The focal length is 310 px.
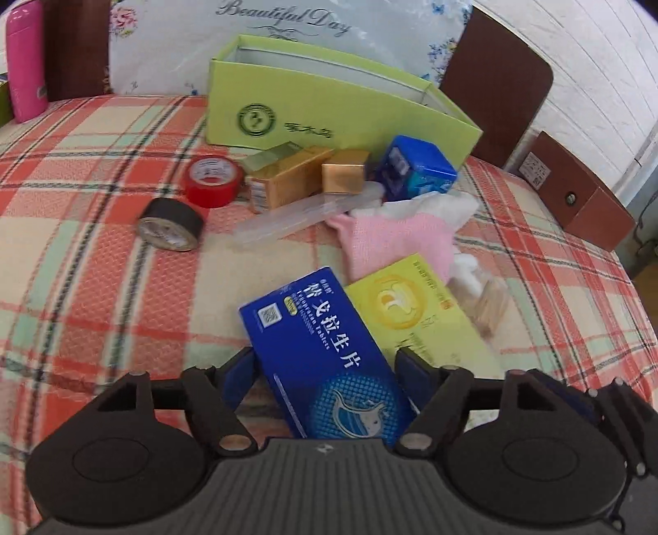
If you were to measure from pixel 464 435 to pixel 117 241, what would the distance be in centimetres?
21.8

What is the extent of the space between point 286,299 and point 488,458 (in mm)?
122

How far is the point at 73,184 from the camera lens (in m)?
0.187

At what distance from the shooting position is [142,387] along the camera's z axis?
7.9 centimetres

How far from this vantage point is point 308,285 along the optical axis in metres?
0.159

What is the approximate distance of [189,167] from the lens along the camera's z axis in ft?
0.691

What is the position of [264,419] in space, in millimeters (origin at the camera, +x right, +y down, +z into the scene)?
(-31, 73, 132)

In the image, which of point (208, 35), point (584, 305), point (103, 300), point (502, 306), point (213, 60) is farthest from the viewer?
point (584, 305)

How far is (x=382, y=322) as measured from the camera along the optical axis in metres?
0.169

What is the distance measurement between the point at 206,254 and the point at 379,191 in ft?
0.481

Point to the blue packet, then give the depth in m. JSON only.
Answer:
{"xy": [317, 342], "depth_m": 0.138}

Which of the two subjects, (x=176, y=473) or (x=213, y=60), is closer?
(x=176, y=473)

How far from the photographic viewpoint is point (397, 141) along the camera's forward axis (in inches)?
10.36

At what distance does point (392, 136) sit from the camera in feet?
0.909

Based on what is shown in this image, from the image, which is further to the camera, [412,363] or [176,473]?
[412,363]

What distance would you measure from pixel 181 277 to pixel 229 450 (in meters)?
0.141

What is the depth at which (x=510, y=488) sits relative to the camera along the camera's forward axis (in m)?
0.039

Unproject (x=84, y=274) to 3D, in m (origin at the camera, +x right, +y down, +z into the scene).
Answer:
(-0.156, 0.003, 0.150)
